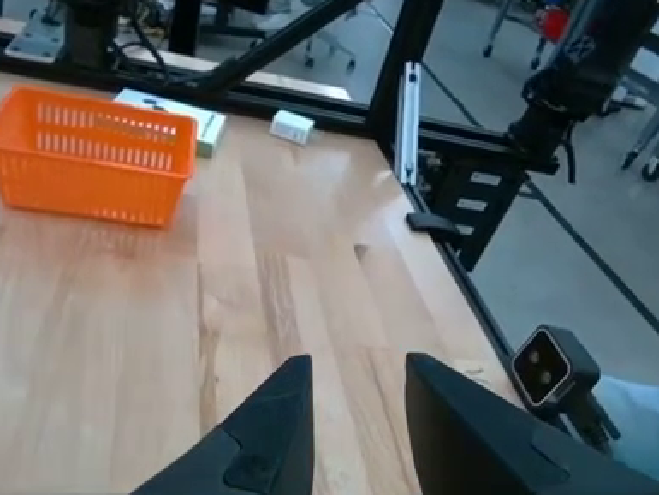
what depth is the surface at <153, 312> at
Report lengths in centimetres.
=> Around 36.6 centimetres.
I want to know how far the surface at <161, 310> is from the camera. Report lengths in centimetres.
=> It's roughly 36.9 centimetres from the lens.
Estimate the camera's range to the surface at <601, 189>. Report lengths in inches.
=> I'd say 133.3 inches.
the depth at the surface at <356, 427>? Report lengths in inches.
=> I'd say 13.3 inches.
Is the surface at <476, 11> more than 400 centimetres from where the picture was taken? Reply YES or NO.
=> YES.
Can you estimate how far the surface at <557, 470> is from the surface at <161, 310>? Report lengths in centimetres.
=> The distance is about 33.7 centimetres.
